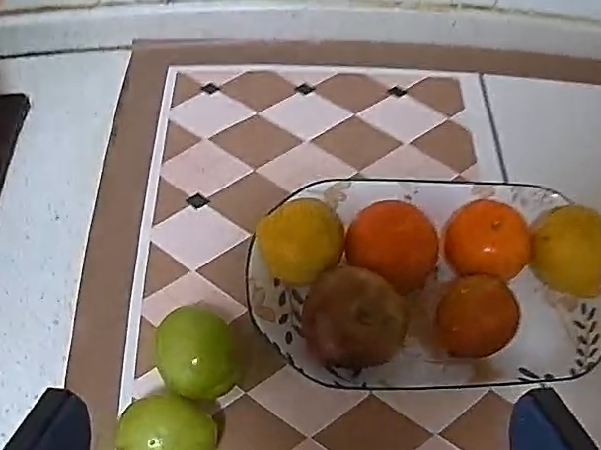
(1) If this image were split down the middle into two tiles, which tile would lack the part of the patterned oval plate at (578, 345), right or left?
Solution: Left
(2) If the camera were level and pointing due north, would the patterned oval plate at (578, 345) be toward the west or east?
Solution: East
